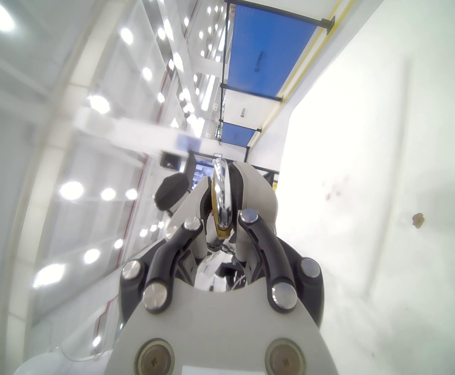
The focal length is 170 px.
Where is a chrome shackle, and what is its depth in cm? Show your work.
Position in the image: (221, 191)
Edges: (211, 199), (231, 198)
Apparent size = sqrt((231 - 211)**2 + (199 - 198)**2) = 20 px
Actual size ~ 1.2 cm
Distance from the camera = focal length * actual size / apparent size = 170 * 1.2 / 20 = 10.2 cm
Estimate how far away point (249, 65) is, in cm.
255.2
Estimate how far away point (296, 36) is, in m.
1.93
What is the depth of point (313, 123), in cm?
41.1
